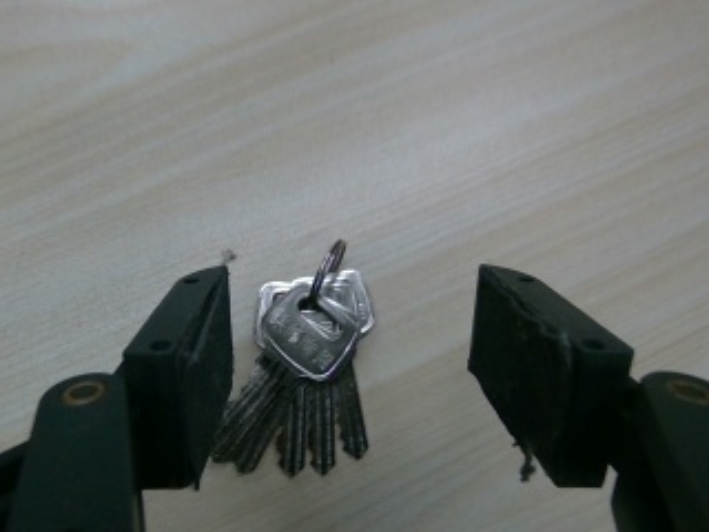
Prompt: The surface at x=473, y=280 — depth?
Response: The distance between the camera and the surface at x=473, y=280 comes out to 15.1 cm.

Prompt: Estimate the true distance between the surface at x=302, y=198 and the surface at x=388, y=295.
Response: Between the surface at x=302, y=198 and the surface at x=388, y=295, the distance is 4.0 cm.

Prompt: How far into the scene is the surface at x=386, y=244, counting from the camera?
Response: The distance between the camera and the surface at x=386, y=244 comes out to 15.0 cm.

